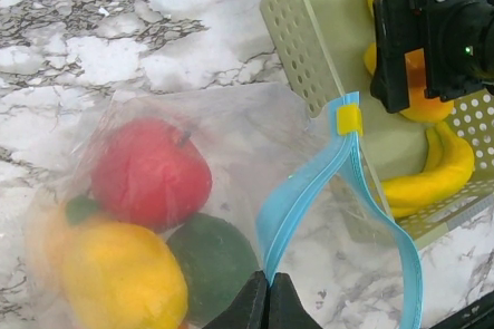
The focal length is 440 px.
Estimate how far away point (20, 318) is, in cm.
32.9
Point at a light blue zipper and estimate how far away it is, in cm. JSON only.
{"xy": [281, 214], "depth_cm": 14.0}
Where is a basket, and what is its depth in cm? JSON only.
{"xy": [328, 8], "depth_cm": 47.8}
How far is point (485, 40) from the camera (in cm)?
32.0
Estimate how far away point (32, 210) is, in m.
0.34
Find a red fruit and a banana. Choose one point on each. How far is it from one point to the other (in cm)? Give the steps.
Red fruit: at (149, 175), depth ≈ 27.7 cm
Banana: at (410, 193), depth ≈ 43.5 cm
Difference across the image ≈ 20.9 cm
Depth difference = 43.5 − 27.7 = 15.8 cm
Straight-line distance = √(difference across the image² + depth difference²) = √(20.9² + 15.8²) = 26.2 cm
